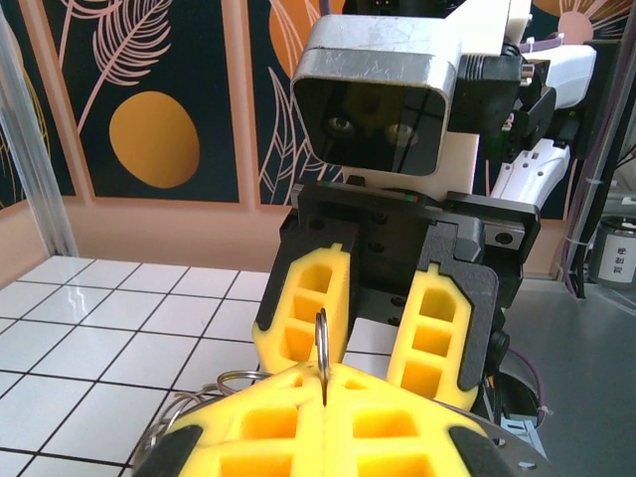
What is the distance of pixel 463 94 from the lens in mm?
104

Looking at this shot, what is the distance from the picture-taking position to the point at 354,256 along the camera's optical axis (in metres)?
0.149

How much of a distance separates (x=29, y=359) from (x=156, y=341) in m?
0.167

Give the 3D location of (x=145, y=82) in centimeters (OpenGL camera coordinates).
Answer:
(-30.1, 27.9, -68.9)

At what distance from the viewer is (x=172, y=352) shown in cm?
54.7

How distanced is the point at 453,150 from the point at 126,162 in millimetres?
759

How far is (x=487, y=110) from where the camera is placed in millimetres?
107

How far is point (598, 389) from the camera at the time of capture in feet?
1.597

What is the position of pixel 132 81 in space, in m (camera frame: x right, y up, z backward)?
(-0.325, 0.281, -0.691)

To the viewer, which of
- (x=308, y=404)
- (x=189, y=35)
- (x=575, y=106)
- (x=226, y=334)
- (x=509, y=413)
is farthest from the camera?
(x=189, y=35)

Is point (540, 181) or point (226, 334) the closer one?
point (540, 181)

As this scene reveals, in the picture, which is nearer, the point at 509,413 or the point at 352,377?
the point at 352,377

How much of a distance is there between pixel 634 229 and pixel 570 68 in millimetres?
426

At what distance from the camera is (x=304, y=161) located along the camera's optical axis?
712 mm

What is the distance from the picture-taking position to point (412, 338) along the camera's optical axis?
121 mm

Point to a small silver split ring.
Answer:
(321,343)

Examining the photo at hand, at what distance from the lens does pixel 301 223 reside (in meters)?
0.159

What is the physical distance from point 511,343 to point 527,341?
0.085 feet
